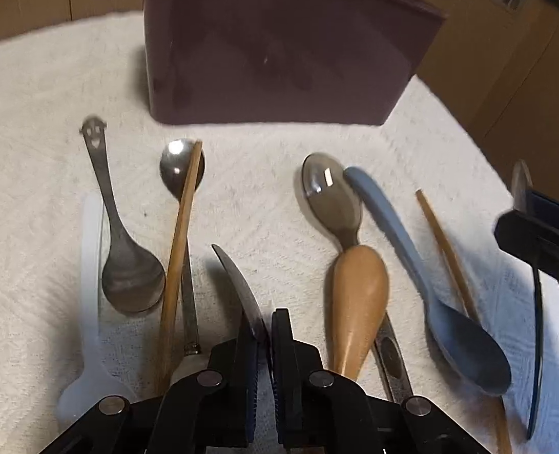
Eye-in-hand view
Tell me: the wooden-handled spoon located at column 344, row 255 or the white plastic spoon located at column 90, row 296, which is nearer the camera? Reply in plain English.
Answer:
Measured from the camera, the closer of the wooden-handled spoon located at column 344, row 255 and the white plastic spoon located at column 90, row 296 is the white plastic spoon.
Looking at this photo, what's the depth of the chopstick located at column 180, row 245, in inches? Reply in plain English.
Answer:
From the viewpoint of this photo, the chopstick located at column 180, row 245 is 5.0in away.
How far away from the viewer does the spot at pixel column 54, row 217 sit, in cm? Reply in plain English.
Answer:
The depth of the spot at pixel column 54, row 217 is 12.3cm.
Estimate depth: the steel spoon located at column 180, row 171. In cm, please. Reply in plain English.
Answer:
The range from the camera to the steel spoon located at column 180, row 171 is 15.1cm.
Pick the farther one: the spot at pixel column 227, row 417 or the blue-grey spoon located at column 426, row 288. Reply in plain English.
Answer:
For the spot at pixel column 227, row 417 versus the blue-grey spoon located at column 426, row 288, the deeper object is the blue-grey spoon located at column 426, row 288.
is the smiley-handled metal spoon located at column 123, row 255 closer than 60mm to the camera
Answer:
No
